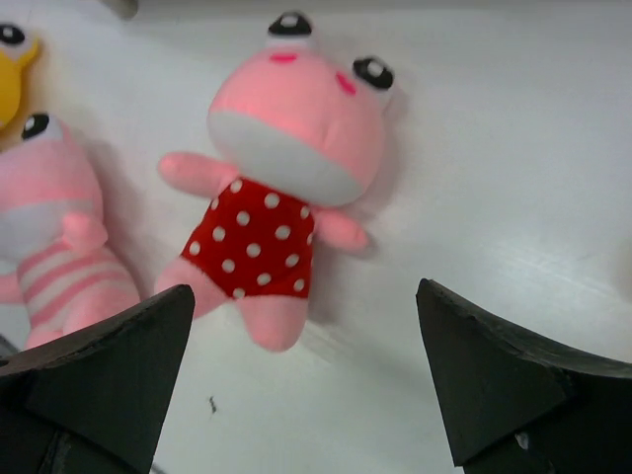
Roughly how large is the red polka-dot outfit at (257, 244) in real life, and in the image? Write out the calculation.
Physical size: about 7.2 cm
Edges: (202, 223), (311, 266)
Size in the image = sqrt((311 - 202)^2 + (266 - 223)^2) = 117 px
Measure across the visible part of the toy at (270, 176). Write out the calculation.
Physical size: about 11.8 cm
Edges: (208, 131), (364, 245)
Size in the image = sqrt((364 - 208)^2 + (245 - 131)^2) = 193 px
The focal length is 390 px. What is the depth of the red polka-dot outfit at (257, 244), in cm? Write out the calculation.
Depth = focal length * physical size / size in the image = 390 * 7.2 / 117 = 24.0 cm
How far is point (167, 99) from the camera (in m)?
0.333
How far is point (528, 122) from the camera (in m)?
0.247
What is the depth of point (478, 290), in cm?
24.9
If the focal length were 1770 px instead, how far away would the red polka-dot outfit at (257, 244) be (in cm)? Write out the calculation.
Depth = focal length * physical size / size in the image = 1770 * 7.2 / 117 = 108.9 cm
